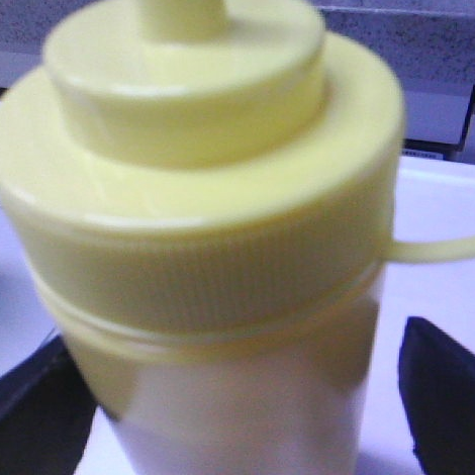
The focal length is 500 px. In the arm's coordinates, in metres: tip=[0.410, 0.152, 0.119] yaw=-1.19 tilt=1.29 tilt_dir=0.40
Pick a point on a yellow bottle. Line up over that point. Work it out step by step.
Yellow bottle: pixel (194, 157)
Going straight down, the gripper lands at: (261, 357)
Gap right in the picture ~ -0.003 m
Gap up in the picture ~ -0.023 m, ignoring height (the point only appears above the landing spot because of the viewpoint)
Picture right, in the arm's axes = (cos(yaw), sin(yaw)) = (cos(-1.19), sin(-1.19)) = (0.372, -0.928)
Picture up, in the arm's axes = (-sin(yaw), cos(yaw)) = (0.928, 0.372)
Move = gap right * picture right + gap up * picture up = -0.003 * (0.372, -0.928) + (-0.023) * (0.928, 0.372) = (-0.022, -0.006) m
Goal = tip + move = (0.410, 0.152) + (-0.022, -0.006) = (0.388, 0.146) m
Length of the move = sqrt((-0.022)**2 + (-0.006)**2) = 0.023 m
Lined up to begin with (within 0.02 m)? 0.023 >= 0.02, so no
